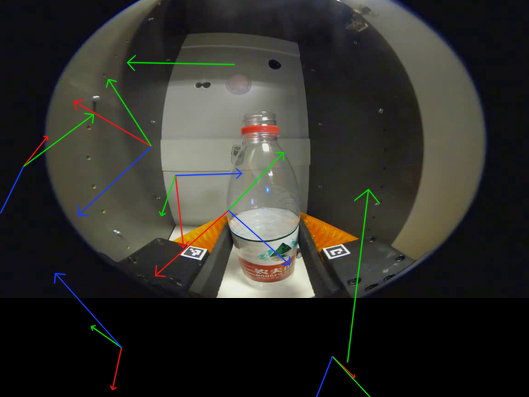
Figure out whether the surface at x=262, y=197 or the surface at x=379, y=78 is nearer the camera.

Looks like the surface at x=262, y=197.

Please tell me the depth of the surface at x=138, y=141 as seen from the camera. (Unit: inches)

I'd estimate 6.8 inches.

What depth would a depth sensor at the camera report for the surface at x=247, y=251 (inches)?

Around 3.6 inches.

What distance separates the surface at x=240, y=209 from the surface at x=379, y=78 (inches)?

~10.3 inches

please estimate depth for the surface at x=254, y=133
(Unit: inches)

Roughly 4.3 inches.

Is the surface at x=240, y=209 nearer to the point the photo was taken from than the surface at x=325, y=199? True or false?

true

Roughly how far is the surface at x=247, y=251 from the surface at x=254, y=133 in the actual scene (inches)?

Looks like 4.3 inches.

